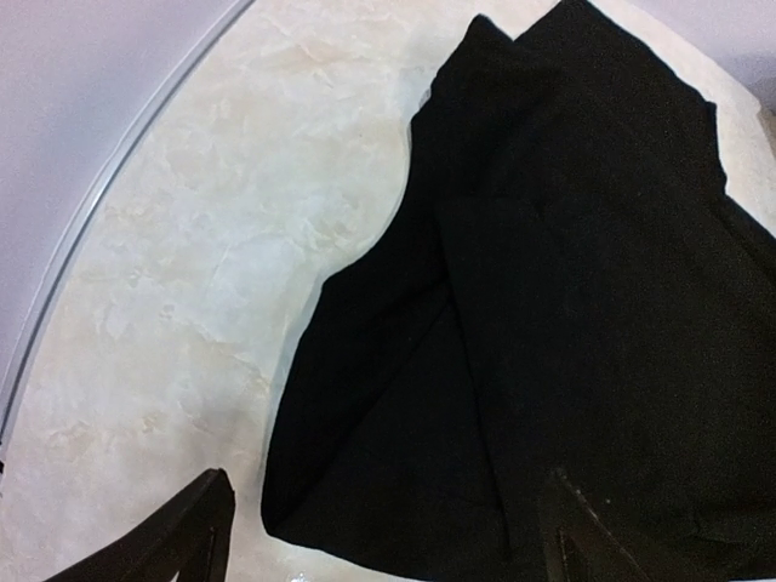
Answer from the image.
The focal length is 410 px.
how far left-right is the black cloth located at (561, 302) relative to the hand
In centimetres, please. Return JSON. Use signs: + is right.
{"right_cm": 9.9}

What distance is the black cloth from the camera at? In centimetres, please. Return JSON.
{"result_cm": 21.9}

